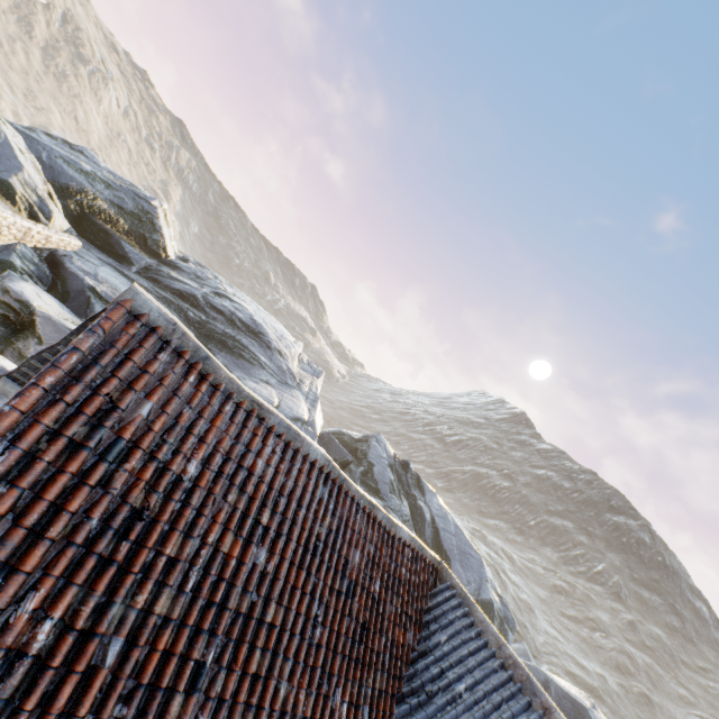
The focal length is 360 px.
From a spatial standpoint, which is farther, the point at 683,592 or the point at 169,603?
the point at 683,592

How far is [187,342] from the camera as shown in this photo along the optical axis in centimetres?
399

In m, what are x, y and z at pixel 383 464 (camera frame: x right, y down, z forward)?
(1.57, 6.81, 23.31)

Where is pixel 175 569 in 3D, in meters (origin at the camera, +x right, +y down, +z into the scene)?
(-1.72, 1.96, 3.37)

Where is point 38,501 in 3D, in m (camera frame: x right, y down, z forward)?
(-2.40, 1.06, 2.69)

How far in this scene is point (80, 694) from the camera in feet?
8.71

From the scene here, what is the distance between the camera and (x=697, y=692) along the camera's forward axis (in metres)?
53.3

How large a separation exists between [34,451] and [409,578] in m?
6.28

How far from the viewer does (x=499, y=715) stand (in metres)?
5.50

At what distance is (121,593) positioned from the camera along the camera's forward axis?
2.98 m

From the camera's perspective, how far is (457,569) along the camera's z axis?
798 inches

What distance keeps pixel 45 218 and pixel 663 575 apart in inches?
4333

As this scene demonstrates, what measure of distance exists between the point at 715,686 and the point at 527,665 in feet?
219

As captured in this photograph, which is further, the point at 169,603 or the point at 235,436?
the point at 235,436

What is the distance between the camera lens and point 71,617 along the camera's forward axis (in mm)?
2721

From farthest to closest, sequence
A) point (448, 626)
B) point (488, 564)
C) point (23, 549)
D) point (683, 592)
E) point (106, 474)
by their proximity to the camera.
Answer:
point (683, 592), point (488, 564), point (448, 626), point (106, 474), point (23, 549)

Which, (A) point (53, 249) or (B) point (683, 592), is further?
(B) point (683, 592)

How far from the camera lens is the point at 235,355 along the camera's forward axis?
19.7 m

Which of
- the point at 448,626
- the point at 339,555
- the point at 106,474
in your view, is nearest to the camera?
the point at 106,474

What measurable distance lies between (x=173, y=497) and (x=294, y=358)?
2076cm

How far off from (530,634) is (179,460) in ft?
162

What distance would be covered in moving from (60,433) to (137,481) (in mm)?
758

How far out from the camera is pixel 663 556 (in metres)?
78.8
